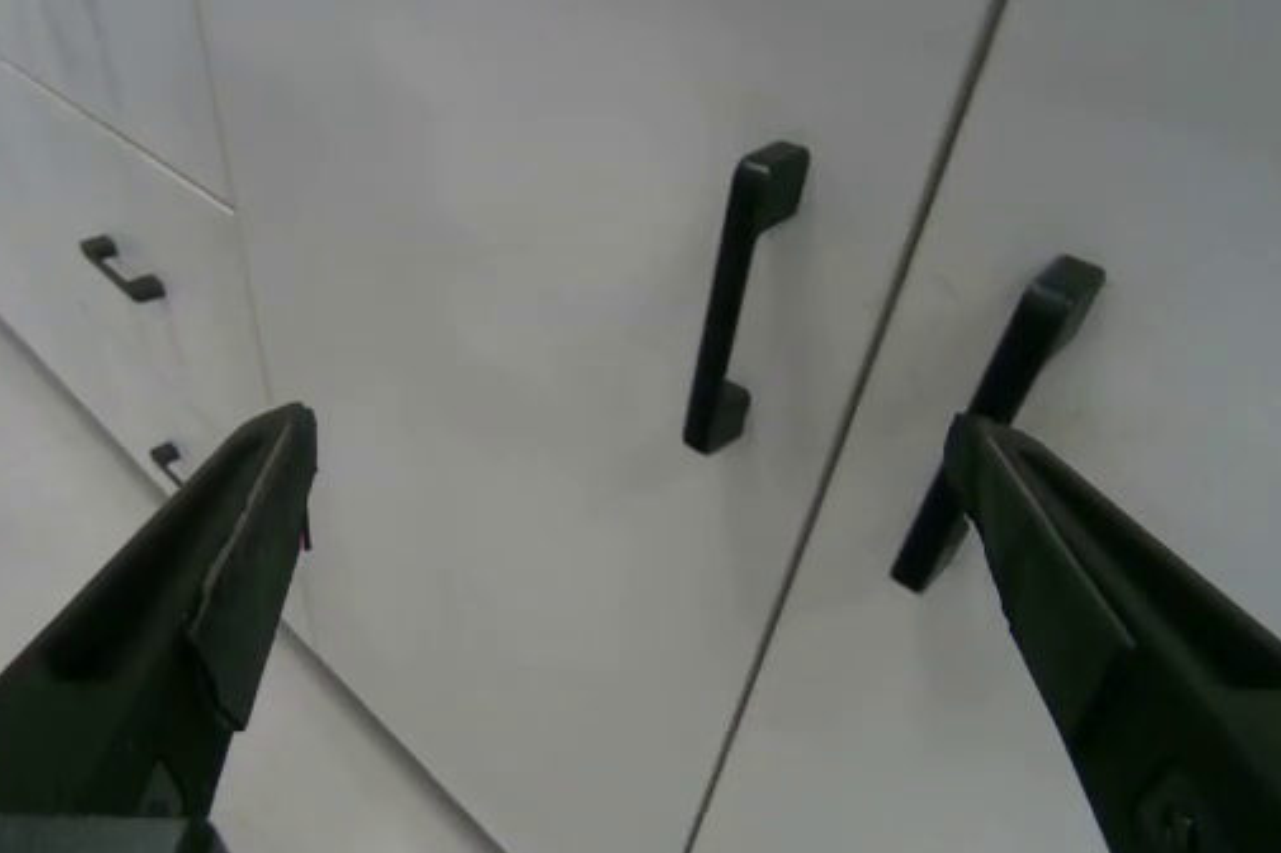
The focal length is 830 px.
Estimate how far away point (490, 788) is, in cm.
56.8
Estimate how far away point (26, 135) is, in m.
0.686
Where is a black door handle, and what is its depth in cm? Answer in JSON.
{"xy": [772, 168], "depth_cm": 21.6}
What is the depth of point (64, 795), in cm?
6.6
